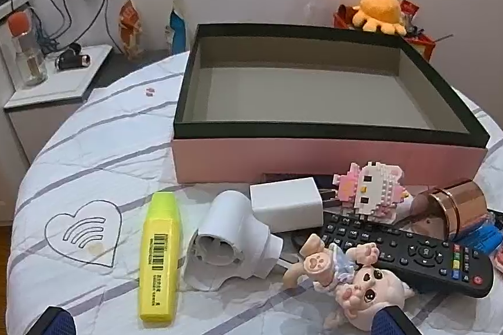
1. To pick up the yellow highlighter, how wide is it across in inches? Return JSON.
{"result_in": 1.0}
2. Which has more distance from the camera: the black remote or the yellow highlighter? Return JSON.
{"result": "yellow highlighter"}
